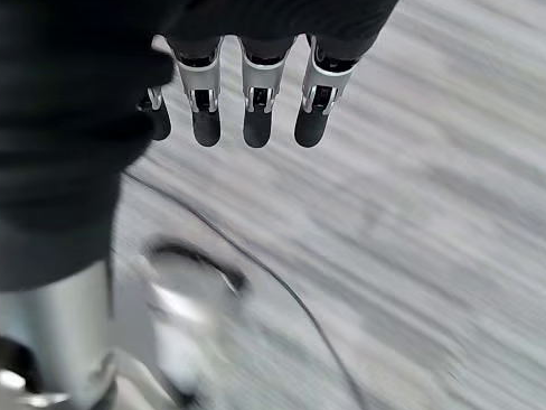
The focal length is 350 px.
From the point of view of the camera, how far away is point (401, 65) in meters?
0.57

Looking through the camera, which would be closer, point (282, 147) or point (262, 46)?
point (262, 46)

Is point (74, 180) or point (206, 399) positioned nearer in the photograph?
point (74, 180)

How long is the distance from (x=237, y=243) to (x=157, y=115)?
41.6cm

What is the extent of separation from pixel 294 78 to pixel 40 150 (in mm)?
543

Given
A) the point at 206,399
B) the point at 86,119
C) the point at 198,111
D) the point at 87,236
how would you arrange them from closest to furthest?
the point at 86,119, the point at 87,236, the point at 198,111, the point at 206,399

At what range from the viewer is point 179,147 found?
0.58 meters

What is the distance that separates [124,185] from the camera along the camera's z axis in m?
0.57

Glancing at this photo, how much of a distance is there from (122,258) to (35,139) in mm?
526

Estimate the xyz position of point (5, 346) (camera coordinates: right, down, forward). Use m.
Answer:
(-0.115, 0.061, 0.139)

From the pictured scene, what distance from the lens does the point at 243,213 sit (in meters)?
0.56

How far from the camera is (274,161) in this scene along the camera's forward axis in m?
0.57

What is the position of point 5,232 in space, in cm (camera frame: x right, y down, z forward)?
(-7.5, 0.8, 9.2)

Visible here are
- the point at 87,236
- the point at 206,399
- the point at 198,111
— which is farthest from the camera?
the point at 206,399

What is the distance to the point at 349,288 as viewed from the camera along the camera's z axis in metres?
0.55

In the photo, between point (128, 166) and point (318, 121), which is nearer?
point (128, 166)

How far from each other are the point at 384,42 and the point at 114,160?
588 mm

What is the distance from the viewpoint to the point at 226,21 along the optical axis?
0.08 m

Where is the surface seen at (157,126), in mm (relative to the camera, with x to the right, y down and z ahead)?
(-53, -36, 157)

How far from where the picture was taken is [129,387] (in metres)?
0.53

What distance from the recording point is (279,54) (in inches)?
5.13

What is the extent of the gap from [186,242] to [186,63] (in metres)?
0.45
